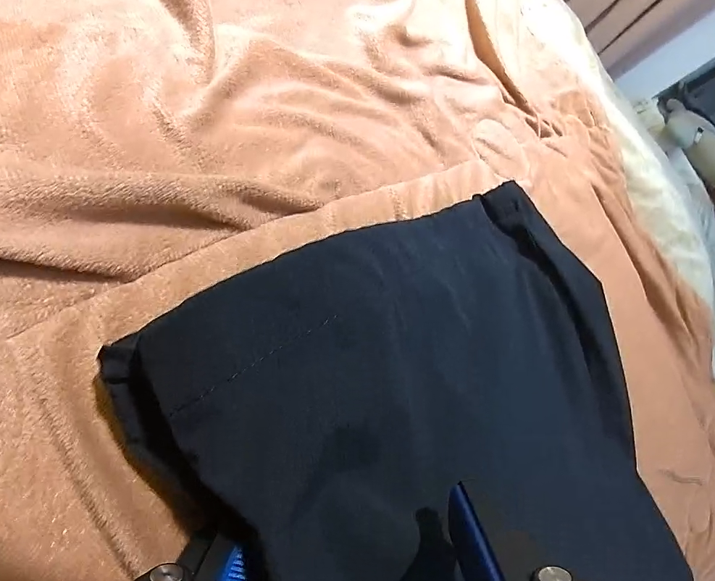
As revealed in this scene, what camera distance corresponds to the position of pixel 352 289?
13.8 centimetres

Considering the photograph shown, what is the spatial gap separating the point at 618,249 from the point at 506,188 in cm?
20.0

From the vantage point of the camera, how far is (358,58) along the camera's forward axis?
252mm

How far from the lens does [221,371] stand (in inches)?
3.92

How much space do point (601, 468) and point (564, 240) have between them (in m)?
0.172

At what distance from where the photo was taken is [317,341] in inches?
4.76

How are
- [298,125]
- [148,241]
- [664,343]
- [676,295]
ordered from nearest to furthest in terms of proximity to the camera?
[148,241] < [298,125] < [664,343] < [676,295]

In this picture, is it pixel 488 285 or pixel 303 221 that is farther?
pixel 488 285

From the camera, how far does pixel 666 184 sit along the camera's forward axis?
1.966 ft

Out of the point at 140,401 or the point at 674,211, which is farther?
the point at 674,211

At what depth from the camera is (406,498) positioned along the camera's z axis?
117mm

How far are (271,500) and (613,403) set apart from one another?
0.195 metres

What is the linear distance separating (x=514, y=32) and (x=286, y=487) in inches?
21.98

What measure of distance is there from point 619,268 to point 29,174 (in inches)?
16.05

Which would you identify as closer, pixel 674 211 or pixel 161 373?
pixel 161 373

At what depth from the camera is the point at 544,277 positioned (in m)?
0.224

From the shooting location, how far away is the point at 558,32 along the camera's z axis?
63.0 centimetres

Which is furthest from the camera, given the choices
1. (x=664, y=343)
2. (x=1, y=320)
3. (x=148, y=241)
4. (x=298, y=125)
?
(x=664, y=343)

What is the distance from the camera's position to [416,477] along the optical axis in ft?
0.402

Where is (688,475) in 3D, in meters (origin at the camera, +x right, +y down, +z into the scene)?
(0.307, 0.153, 0.299)

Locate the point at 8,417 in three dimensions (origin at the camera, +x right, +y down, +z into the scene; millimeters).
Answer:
(-74, 23, 70)

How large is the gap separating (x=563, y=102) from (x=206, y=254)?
1.847 feet

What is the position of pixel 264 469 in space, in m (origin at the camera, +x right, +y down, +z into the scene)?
(-0.022, 0.040, 0.094)
